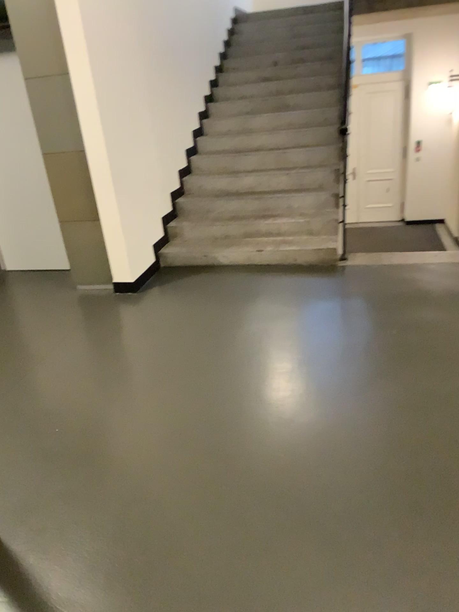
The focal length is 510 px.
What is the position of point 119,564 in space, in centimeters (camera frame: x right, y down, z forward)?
(-37, 89, 170)

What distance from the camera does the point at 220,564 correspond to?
1.67 meters

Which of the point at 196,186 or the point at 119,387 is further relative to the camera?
the point at 196,186

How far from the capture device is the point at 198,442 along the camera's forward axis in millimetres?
2236

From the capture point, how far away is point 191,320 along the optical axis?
11.0 feet

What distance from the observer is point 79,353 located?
3078mm

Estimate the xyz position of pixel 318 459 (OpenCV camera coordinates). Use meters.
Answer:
(0.37, 0.65, 2.07)

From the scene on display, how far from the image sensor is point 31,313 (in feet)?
12.3

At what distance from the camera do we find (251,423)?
233 cm

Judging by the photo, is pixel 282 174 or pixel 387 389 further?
pixel 282 174

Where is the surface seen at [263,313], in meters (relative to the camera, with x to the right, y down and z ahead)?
(0.23, 0.09, 3.34)

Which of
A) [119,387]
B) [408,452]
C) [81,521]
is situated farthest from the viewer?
[119,387]

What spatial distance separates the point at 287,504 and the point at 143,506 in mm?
542

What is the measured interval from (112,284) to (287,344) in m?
1.67

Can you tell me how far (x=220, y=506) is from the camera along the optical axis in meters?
1.89

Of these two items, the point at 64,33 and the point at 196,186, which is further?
the point at 196,186

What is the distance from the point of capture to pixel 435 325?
2979 mm

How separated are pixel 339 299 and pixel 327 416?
128cm

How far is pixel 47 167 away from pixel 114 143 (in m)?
0.60

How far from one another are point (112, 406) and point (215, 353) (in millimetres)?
674

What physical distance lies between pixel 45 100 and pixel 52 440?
2443mm

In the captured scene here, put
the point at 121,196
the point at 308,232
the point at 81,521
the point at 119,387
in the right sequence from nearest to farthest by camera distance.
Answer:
the point at 81,521 → the point at 119,387 → the point at 121,196 → the point at 308,232

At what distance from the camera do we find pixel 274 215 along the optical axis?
4.51 meters
